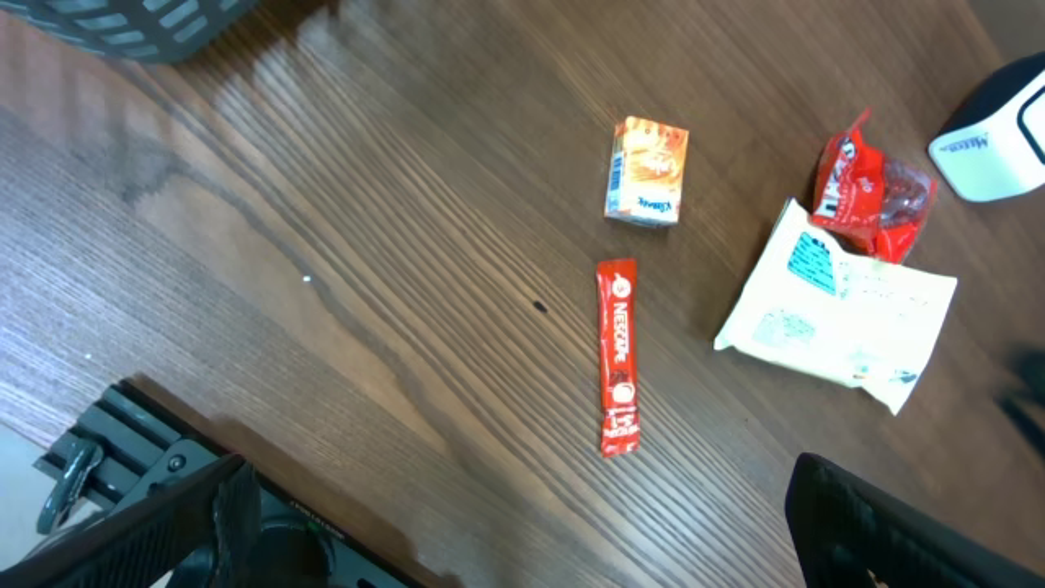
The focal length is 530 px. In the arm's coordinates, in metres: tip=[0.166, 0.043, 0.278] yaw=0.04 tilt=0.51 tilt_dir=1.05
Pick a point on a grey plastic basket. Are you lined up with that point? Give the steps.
Grey plastic basket: pixel (154, 31)
Where the gripper would land: (404, 329)
Error right in the picture ≈ -0.132 m
Error up in the picture ≈ 0.162 m
Picture right, in the arm's axes = (cos(yaw), sin(yaw)) = (cos(0.04), sin(0.04)) = (0.999, 0.040)
Picture up, in the arm's axes = (-sin(yaw), cos(yaw)) = (-0.040, 0.999)
Move = error right × picture right + error up × picture up = -0.132 × (0.999, 0.040) + 0.162 × (-0.040, 0.999) = (-0.138, 0.157) m
Target = tip + move = (0.166, 0.043) + (-0.138, 0.157) = (0.028, 0.200) m
Length of the move = √((-0.138)² + 0.157²) = 0.209 m
Lined up (within 0.02 m)? 0.209 ≥ 0.02, so no
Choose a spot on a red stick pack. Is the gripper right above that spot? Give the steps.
Red stick pack: pixel (618, 271)
Where the gripper would land: (404, 329)
Error right in the picture ≈ 0.162 m
Error up in the picture ≈ 0.044 m
Picture right, in the arm's axes = (cos(yaw), sin(yaw)) = (cos(0.04), sin(0.04)) = (0.999, 0.040)
Picture up, in the arm's axes = (-sin(yaw), cos(yaw)) = (-0.040, 0.999)
Move = error right × picture right + error up × picture up = 0.162 × (0.999, 0.040) + 0.044 × (-0.040, 0.999) = (0.160, 0.050) m
Target = tip + move = (0.166, 0.043) + (0.160, 0.050) = (0.326, 0.093) m
Length of the move = √(0.160² + 0.050²) = 0.168 m
Lined up (within 0.02 m)? 0.168 ≥ 0.02, so no
